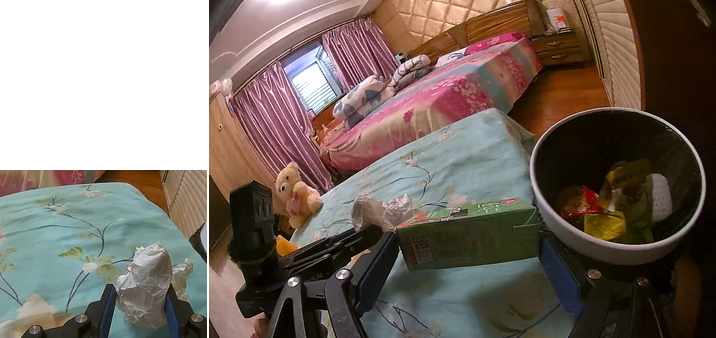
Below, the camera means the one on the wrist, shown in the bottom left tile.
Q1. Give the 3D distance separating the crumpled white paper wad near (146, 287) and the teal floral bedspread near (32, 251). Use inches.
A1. 6.8 in.

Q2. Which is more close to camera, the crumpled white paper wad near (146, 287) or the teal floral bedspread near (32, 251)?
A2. The crumpled white paper wad.

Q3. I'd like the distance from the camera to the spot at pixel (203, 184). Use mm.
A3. 678 mm.

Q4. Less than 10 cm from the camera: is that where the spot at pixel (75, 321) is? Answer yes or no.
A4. Yes.

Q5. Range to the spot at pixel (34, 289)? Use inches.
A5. 7.0 in.

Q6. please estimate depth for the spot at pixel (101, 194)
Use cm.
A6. 34.3 cm.

